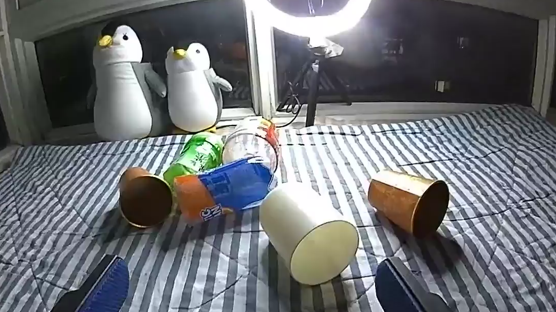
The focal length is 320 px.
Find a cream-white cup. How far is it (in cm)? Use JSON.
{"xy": [310, 235], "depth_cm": 26.6}
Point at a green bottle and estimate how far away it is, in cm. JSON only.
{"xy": [202, 152], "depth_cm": 47.2}
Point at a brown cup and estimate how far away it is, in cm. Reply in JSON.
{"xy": [416, 203], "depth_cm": 30.0}
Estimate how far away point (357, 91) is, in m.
0.771
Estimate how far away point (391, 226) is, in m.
0.357
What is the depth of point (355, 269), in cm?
30.5
